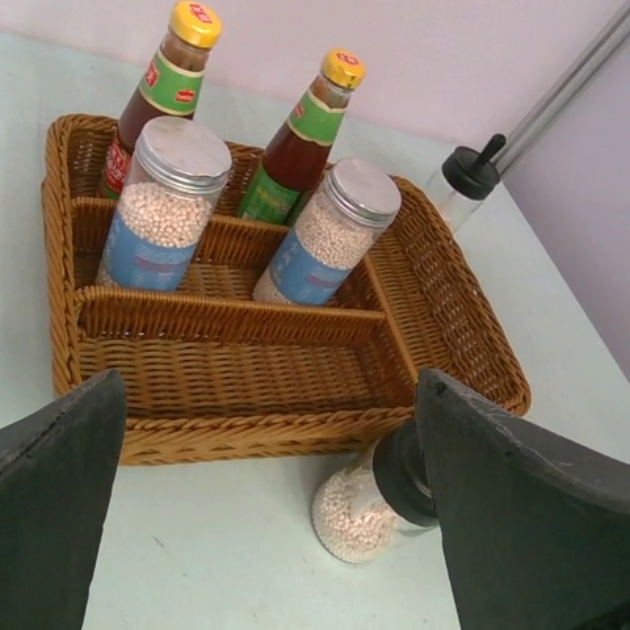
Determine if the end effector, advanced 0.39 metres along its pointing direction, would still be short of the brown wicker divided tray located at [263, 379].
no
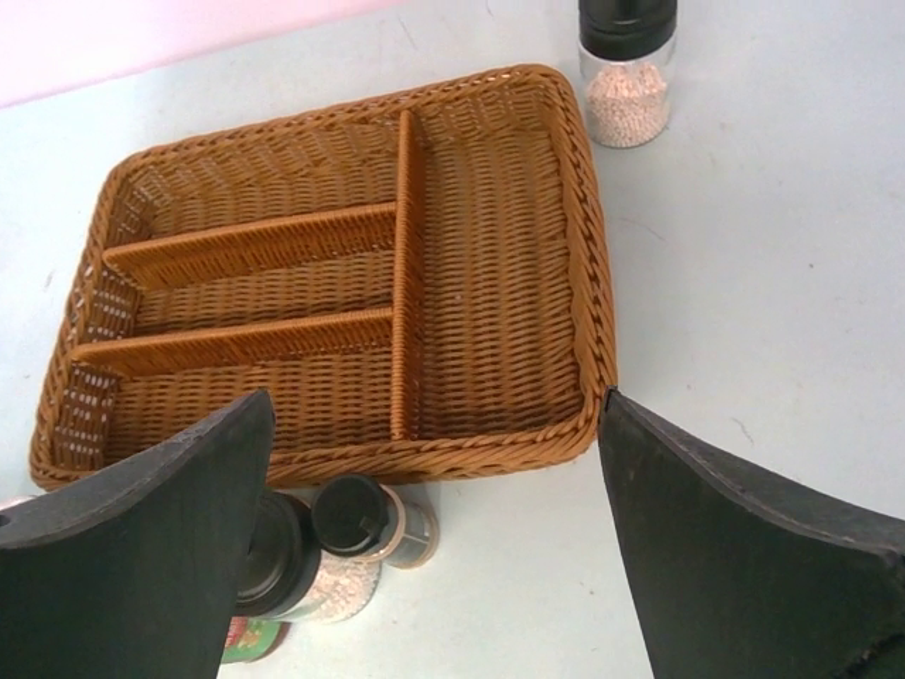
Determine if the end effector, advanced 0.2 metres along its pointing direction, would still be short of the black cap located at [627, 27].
yes
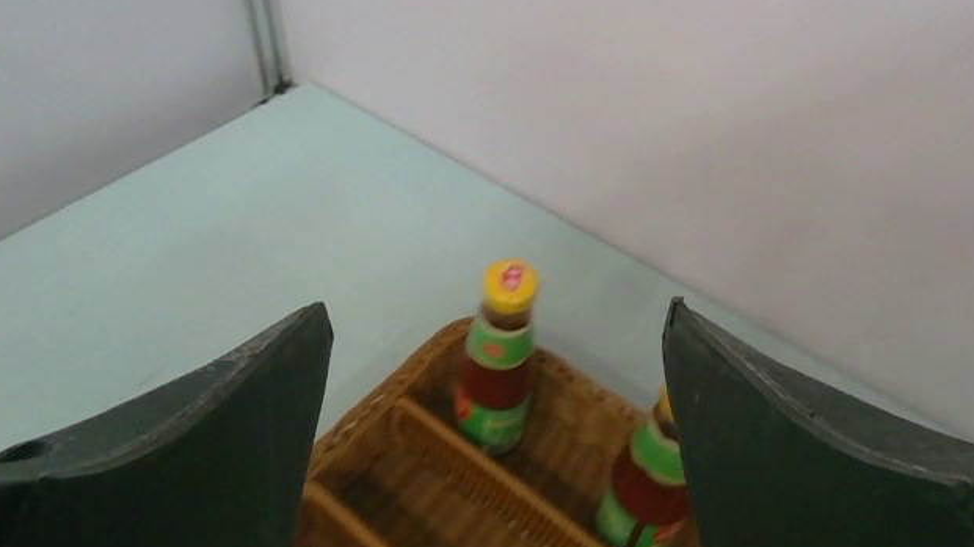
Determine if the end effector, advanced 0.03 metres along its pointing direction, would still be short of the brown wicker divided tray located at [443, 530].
yes
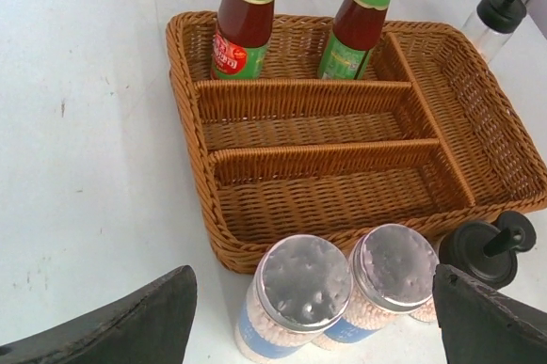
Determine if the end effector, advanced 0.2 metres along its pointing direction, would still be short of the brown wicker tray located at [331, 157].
yes
